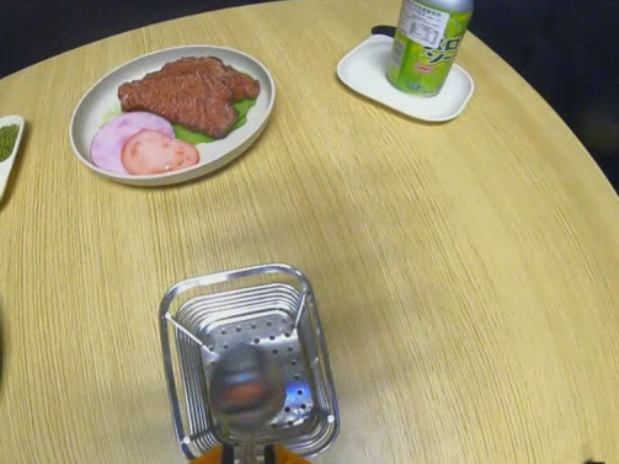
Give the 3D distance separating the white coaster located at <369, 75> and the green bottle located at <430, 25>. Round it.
About 11 cm
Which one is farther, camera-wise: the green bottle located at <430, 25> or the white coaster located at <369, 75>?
The white coaster
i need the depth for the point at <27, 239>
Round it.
About 30 cm
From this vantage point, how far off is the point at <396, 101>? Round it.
About 37 cm
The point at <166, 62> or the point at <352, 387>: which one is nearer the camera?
The point at <352, 387>
